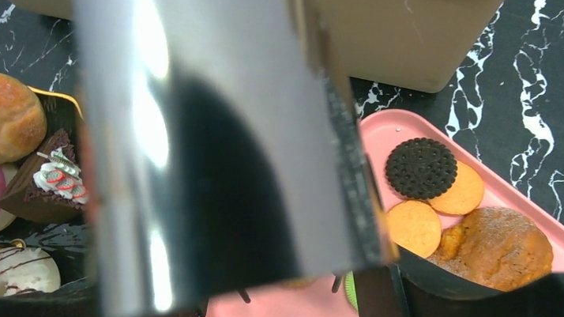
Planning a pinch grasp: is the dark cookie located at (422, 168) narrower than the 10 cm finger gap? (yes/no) yes
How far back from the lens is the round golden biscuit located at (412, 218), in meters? 0.242
